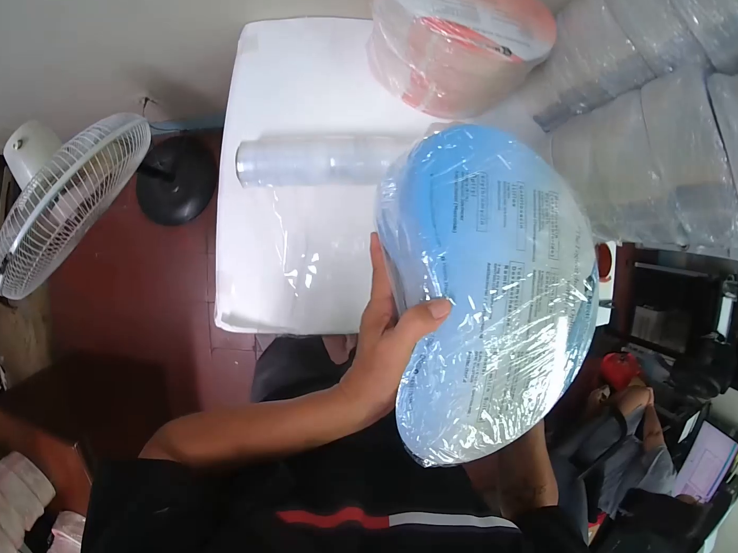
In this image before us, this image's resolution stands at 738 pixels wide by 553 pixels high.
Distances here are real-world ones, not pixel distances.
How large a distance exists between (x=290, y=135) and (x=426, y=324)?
0.406m

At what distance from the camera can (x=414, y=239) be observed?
0.245m

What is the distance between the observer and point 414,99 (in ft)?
1.693

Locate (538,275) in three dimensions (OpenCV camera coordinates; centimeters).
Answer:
(14.8, -0.1, 25.4)

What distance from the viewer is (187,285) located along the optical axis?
117.1 cm

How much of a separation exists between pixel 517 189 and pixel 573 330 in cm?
14.4

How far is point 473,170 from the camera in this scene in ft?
0.804

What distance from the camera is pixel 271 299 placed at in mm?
487

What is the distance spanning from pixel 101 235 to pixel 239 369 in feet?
2.891

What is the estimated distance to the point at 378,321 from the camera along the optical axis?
275 mm

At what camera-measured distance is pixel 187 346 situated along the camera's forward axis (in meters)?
1.235

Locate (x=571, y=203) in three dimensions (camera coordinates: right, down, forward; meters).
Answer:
(0.198, -0.071, 0.263)

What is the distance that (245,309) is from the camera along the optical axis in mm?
500

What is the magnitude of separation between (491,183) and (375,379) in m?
0.184

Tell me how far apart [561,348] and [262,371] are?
1.768 feet

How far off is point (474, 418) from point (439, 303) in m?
0.109

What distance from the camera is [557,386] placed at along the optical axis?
26.1 cm

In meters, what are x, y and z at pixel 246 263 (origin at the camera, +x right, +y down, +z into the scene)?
(-0.195, -0.021, 0.492)
